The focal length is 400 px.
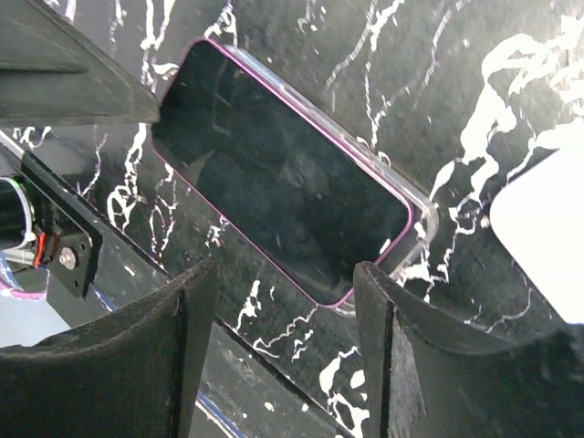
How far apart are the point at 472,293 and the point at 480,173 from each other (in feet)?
0.179

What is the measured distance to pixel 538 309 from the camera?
6.45 inches

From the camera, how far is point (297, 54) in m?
0.203

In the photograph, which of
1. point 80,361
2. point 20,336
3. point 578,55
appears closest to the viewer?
point 80,361

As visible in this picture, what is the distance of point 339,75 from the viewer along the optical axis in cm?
19.3

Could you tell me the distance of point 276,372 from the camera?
25.3 centimetres

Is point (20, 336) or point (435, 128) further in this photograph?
point (20, 336)

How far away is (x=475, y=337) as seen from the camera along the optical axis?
7.4 cm

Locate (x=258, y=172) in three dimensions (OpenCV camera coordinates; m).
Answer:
(-0.017, -0.023, 0.202)

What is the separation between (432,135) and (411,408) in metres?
0.132

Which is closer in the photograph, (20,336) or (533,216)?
(533,216)

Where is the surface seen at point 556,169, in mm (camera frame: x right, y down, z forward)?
(102, -19, 149)

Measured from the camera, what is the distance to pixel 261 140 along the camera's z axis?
0.197m

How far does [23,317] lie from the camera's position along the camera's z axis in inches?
16.80

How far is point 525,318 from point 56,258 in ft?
1.210

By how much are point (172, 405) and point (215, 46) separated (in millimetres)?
168

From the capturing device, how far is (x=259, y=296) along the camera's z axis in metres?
0.246
